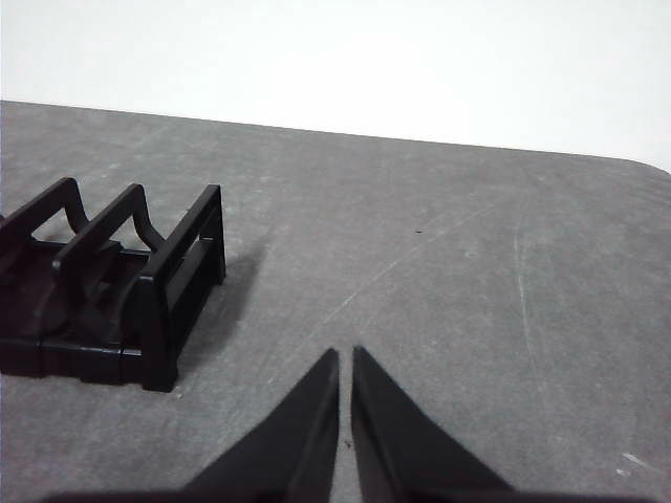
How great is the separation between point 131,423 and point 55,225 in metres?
0.24

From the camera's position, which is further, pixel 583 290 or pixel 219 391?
pixel 583 290

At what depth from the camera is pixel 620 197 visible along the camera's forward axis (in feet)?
1.91

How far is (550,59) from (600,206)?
23.1 cm

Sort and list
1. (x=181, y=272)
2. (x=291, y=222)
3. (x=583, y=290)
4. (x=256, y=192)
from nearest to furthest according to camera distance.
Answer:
(x=181, y=272), (x=583, y=290), (x=291, y=222), (x=256, y=192)

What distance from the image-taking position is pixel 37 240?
0.36m

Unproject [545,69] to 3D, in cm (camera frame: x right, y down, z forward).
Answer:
(27.8, -24.9, 65.5)

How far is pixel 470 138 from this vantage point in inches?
27.80

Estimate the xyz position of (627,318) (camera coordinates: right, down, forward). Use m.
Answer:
(0.221, 0.053, 0.370)

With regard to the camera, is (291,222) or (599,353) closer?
(599,353)

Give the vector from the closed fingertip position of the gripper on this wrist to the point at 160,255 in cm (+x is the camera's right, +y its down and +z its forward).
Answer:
(-9.7, -2.7, 12.6)

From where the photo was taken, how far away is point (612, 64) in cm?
64.8

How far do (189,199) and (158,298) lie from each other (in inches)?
10.15

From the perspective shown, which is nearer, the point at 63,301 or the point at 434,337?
the point at 63,301

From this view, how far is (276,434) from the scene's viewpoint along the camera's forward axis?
80mm

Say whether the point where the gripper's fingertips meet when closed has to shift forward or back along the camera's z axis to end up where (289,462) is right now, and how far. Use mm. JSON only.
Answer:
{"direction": "back", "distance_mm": 51}

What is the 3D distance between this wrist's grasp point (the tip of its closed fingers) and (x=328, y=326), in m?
0.21

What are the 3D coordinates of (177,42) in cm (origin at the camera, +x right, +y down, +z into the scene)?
(-22.8, -28.5, 65.2)

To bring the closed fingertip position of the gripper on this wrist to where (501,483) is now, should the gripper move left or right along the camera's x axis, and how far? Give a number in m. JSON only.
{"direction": "right", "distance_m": 0.022}

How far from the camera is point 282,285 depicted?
36.8 centimetres

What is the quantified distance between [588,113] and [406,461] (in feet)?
2.41

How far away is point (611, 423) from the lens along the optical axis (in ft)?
0.91

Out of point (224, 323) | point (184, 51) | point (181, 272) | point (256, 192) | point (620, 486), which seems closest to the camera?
point (620, 486)

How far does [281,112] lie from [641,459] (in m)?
0.60

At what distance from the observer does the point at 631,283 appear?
0.41 metres

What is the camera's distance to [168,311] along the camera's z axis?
0.830 ft

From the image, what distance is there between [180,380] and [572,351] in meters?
0.26
